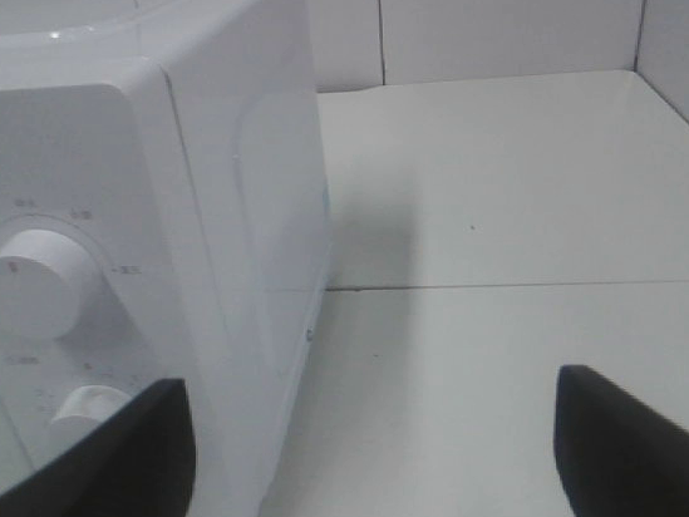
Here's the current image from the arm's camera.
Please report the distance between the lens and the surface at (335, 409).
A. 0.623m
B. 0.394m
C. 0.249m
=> B. 0.394m
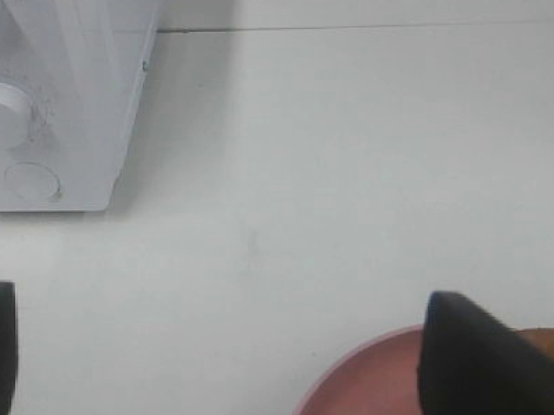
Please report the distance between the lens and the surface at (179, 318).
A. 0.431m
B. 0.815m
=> A. 0.431m
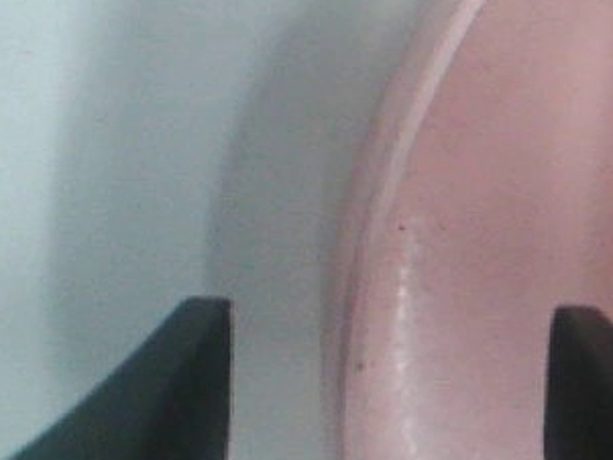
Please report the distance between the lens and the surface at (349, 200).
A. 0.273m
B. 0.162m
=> B. 0.162m
